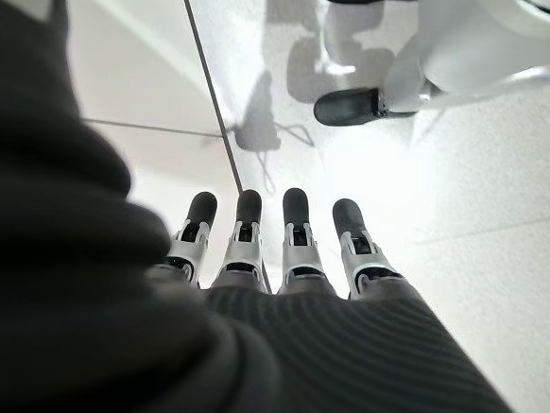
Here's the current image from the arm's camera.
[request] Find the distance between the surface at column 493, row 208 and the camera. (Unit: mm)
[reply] 520 millimeters
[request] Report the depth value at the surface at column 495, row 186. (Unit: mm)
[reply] 514 millimeters
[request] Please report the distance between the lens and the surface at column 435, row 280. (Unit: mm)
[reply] 549 millimeters
